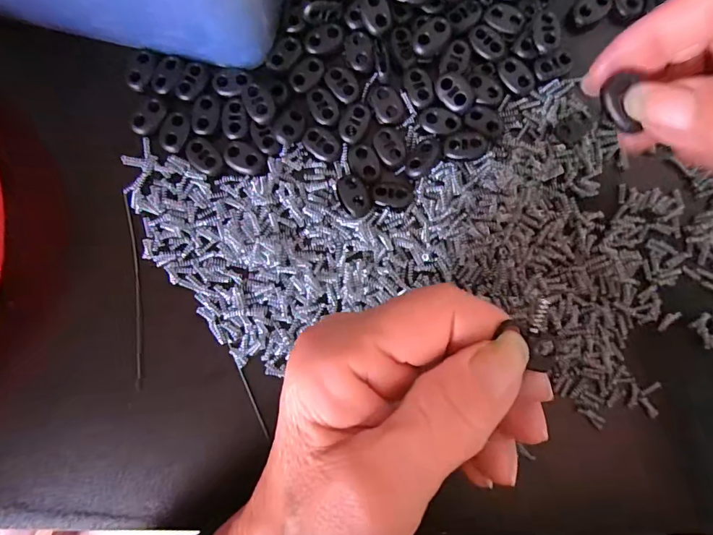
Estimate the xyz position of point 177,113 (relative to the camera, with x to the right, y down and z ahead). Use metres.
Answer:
(-0.093, -0.081, 0.233)

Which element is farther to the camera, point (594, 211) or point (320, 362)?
point (594, 211)

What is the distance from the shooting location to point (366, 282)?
0.223 metres

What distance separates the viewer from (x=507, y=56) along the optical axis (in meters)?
0.231

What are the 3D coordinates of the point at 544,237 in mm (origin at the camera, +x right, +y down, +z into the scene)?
(94, -15, 221)

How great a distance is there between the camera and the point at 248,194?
23.0cm

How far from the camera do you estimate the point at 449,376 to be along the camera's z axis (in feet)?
0.393

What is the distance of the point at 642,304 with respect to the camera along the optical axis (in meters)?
0.223

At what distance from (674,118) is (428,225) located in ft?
0.357

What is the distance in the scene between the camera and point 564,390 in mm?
222

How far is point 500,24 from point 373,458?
0.222 meters

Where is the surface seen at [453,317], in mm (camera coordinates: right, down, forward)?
(28, 14, 128)

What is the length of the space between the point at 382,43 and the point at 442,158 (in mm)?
68

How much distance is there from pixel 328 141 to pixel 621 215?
154 mm

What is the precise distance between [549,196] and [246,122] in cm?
16.0

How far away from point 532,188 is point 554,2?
0.107 metres

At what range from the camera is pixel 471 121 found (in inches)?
8.97

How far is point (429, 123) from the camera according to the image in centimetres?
22.9

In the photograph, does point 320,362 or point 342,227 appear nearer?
point 320,362

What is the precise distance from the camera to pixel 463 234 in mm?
221

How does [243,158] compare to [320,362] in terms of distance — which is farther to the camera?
[243,158]
